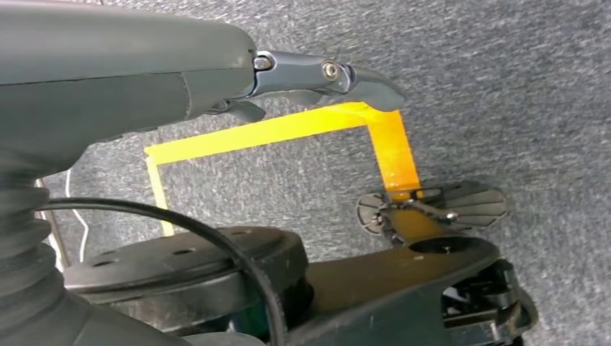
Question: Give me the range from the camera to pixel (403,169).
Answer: 16.1 inches

